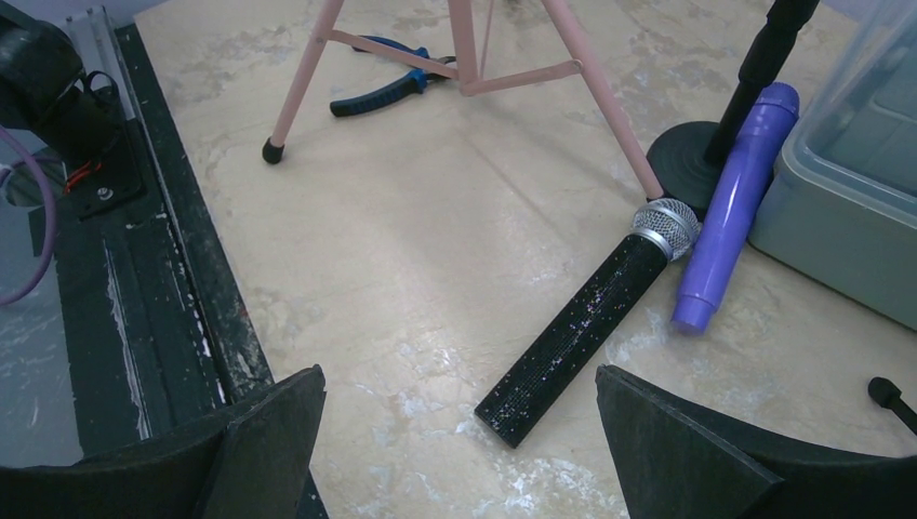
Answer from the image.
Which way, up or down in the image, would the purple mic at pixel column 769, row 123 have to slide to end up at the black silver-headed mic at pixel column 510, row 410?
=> down
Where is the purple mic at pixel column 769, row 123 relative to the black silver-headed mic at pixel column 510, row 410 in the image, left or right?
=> right
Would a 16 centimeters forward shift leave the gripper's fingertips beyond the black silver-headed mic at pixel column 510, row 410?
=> yes
